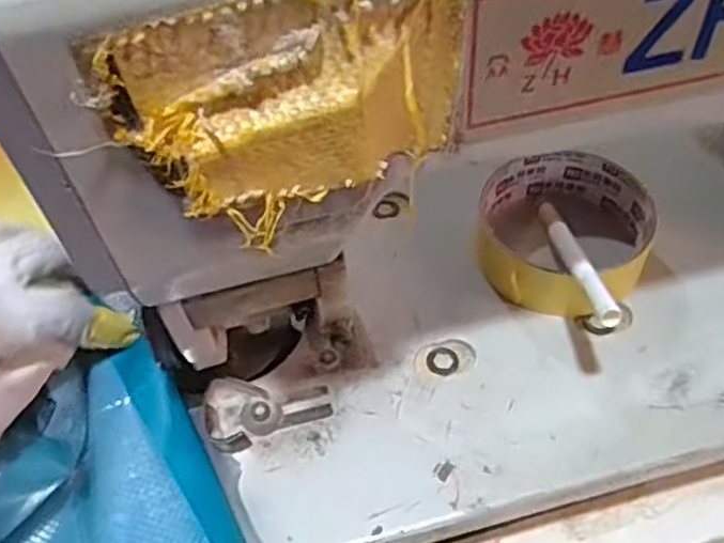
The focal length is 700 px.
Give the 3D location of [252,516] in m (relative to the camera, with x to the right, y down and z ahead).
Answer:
(-0.043, 0.097, 0.275)

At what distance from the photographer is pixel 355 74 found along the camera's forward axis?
0.17 meters

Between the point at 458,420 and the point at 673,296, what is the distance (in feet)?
0.39

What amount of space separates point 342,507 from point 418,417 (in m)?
0.05

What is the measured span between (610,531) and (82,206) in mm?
262

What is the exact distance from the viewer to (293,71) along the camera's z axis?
169 millimetres

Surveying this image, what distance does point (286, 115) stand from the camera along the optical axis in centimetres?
17.1

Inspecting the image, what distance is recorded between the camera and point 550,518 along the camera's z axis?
12.60 inches

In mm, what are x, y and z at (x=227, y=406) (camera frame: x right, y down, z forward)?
(-59, 59, 305)

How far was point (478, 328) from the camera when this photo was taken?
0.32 m

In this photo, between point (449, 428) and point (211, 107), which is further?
point (449, 428)

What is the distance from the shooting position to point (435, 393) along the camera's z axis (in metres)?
0.30

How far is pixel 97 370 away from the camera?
32.2 cm

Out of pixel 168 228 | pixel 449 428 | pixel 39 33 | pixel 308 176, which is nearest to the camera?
pixel 39 33

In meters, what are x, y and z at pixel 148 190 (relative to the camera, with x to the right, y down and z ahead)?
(-0.060, -0.023, 0.195)

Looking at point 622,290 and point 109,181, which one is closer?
point 109,181

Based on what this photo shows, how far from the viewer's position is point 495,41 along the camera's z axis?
7.21 inches

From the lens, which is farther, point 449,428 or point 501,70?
point 449,428

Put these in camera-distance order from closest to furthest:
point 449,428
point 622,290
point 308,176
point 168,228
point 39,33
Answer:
point 39,33, point 308,176, point 168,228, point 449,428, point 622,290

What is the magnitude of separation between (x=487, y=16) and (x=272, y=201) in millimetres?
73

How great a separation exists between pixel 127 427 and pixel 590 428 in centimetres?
19.6

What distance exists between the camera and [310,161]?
181 millimetres
